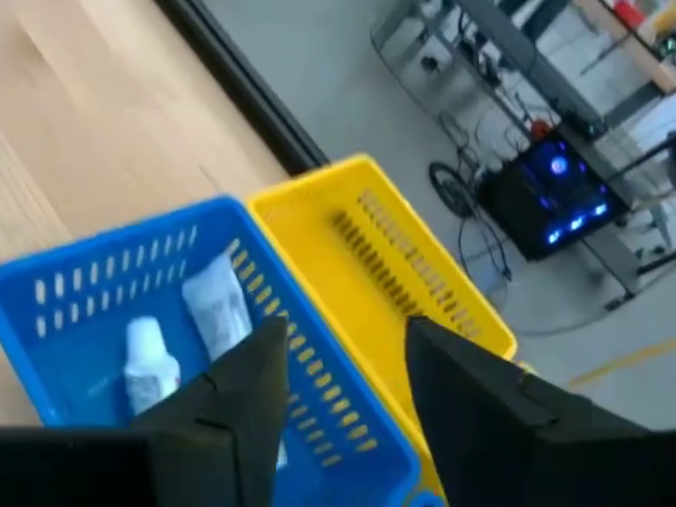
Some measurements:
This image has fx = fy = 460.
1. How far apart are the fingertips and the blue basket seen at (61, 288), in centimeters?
about 12 cm
